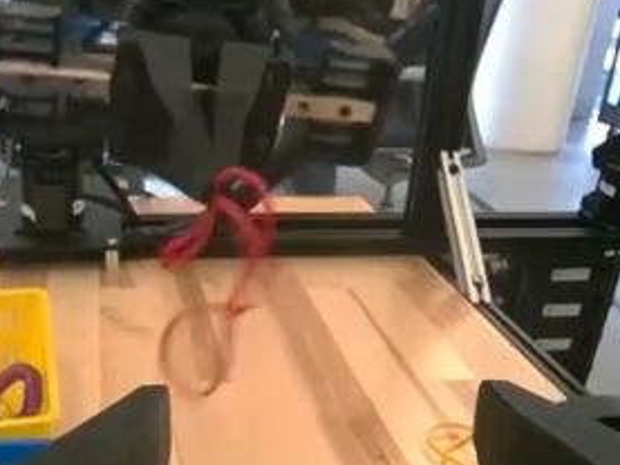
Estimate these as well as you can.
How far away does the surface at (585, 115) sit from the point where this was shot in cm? 461.4 cm
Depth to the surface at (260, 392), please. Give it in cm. 48.1 cm
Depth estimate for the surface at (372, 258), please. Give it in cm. 72.6 cm
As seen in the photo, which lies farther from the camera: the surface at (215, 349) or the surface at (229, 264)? the surface at (229, 264)
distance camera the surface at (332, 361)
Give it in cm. 53.0 cm
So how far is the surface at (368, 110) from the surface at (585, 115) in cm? 462.4 cm
